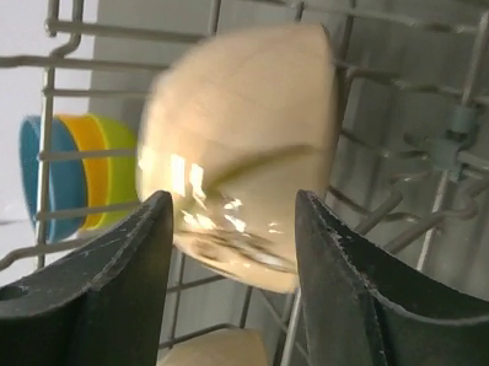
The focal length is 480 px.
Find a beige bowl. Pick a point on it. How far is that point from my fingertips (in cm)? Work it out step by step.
Where the fingertips would meet: pixel (233, 199), depth ≈ 14.9 cm
Beige bowl: pixel (238, 124), depth ≈ 16.3 cm
Forward = object depth - fingertip depth = 16.3 - 14.9 = 1.4 cm
Right of the fingertips ≈ 0.1 cm
Down from the fingertips ≈ -2.3 cm
Distance = √(forward² + right² + down²) = √(1.4² + 0.1² + (-2.3)²) = 2.7 cm
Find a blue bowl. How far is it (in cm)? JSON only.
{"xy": [66, 173], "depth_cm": 39.1}
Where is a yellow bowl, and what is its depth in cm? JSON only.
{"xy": [86, 133], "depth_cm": 42.1}
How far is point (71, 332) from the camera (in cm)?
5.8
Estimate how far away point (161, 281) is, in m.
0.120
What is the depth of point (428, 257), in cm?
23.9
